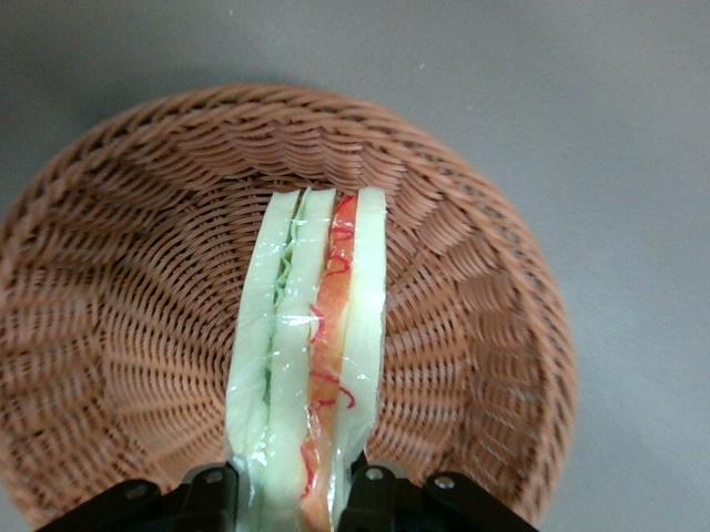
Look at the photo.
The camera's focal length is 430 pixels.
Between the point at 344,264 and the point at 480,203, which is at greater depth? the point at 480,203
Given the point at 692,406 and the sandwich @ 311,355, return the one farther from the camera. the point at 692,406
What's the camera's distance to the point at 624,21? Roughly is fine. around 0.23 metres
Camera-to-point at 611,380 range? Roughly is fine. around 0.26 metres
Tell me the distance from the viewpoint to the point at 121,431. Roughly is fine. around 0.24 metres
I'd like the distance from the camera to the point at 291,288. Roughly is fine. around 0.14 metres
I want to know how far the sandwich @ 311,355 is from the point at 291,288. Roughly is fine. around 0.02 metres
